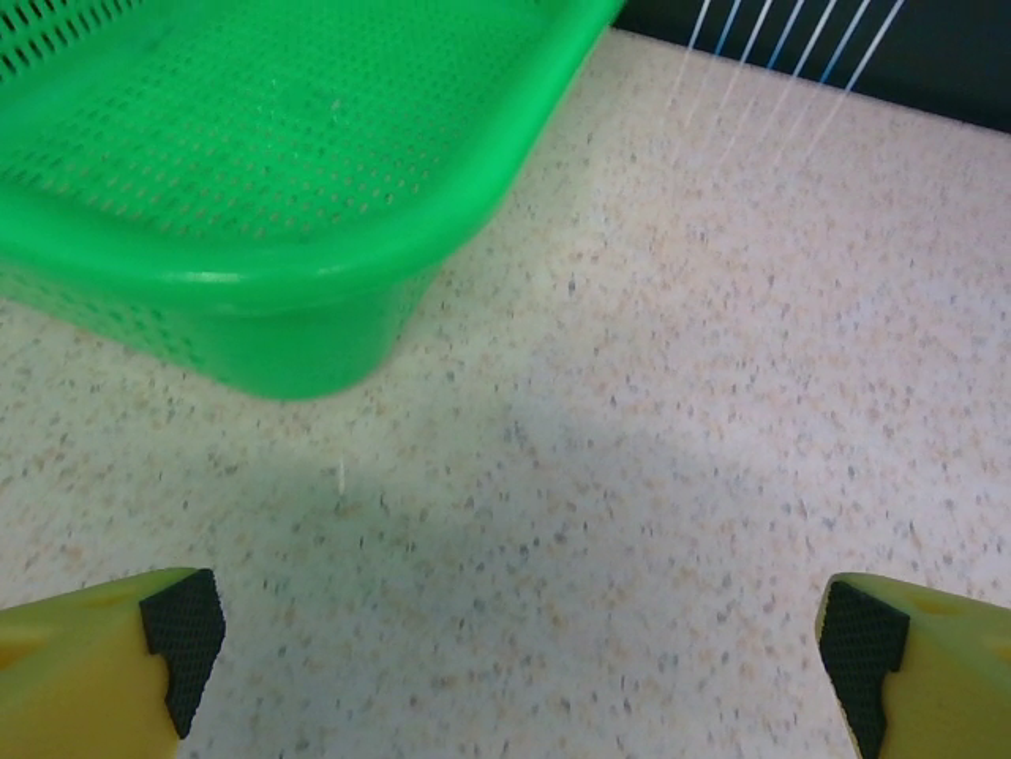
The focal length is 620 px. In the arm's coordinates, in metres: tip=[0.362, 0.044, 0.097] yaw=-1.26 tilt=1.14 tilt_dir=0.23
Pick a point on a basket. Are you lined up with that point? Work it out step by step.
Basket: at (244, 182)
Spot straight below the gripper: (461, 708)
Error right in the image ≈ -0.105 m
Error up in the image ≈ 0.192 m
Image right, in the arm's axes = (cos(yaw), sin(yaw)) = (cos(-1.26), sin(-1.26)) = (0.306, -0.952)
Image up, in the arm's axes = (-sin(yaw), cos(yaw)) = (0.952, 0.306)
Move = error right × image right + error up × image up = -0.105 × (0.306, -0.952) + 0.192 × (0.952, 0.306) = (0.151, 0.159) m
New position = tip + move = (0.362, 0.044) + (0.151, 0.159) = (0.513, 0.203) m
Distance to move = √(0.151² + 0.159²) = 0.219 m
Lined up (within 0.02 m)? 0.219 ≥ 0.02, so no
